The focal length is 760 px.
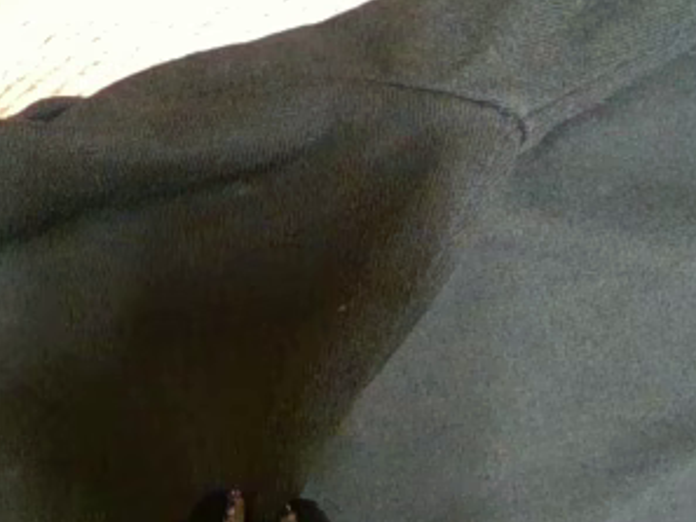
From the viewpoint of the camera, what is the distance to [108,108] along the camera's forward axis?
0.16m

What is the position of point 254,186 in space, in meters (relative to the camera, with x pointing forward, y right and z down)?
(0.161, -0.020, -0.016)

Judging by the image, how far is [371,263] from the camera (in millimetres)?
164

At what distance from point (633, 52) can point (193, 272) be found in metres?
0.10

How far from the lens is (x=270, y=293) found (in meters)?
0.16

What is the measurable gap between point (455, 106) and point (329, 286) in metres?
0.05

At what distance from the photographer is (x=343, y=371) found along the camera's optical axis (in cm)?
16.6

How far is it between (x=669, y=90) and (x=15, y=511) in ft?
0.55

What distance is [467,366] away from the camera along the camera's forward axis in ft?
0.56

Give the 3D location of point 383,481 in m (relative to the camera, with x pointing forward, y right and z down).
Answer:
(0.169, 0.007, 0.048)

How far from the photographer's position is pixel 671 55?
0.17m

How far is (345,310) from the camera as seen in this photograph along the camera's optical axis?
0.17 metres

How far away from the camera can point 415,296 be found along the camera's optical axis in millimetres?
166

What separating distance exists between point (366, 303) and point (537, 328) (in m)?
0.04

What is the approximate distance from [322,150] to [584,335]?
0.07m

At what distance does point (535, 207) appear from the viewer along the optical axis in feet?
0.55

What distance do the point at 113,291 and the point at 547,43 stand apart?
104mm

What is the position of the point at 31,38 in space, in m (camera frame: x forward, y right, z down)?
(0.158, -0.069, -0.048)
